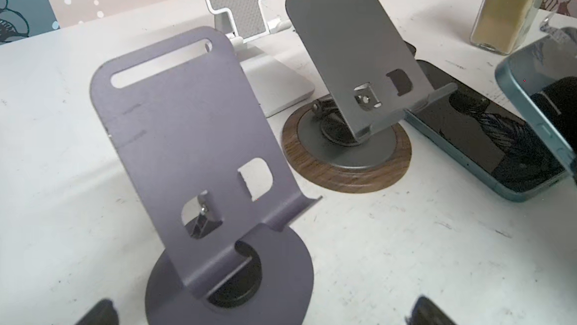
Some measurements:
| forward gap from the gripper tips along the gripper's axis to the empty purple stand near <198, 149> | 0.048 metres. |
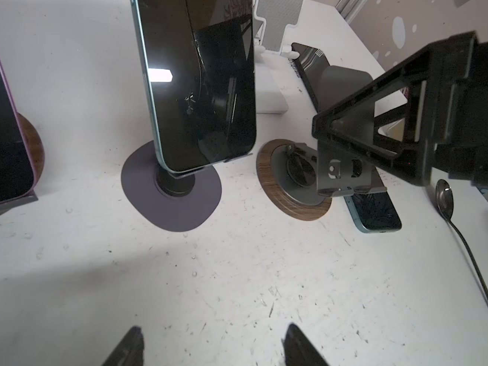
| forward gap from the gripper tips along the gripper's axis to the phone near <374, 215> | 0.185 metres. |
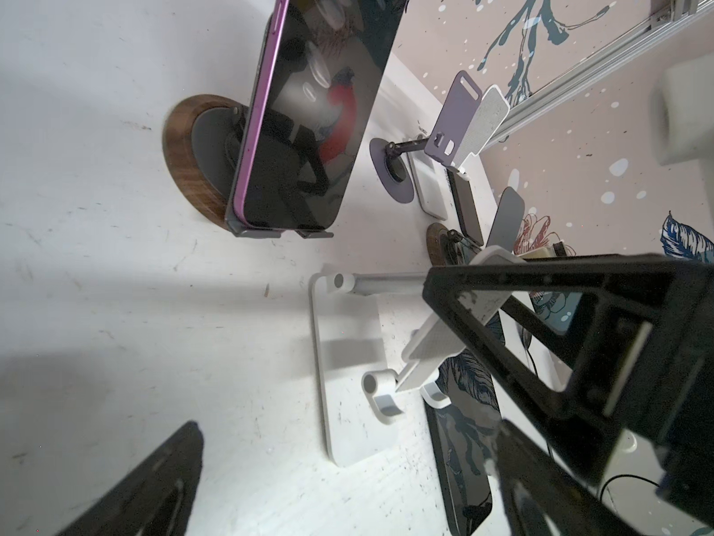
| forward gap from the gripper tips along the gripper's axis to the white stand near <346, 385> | 0.082 metres. |
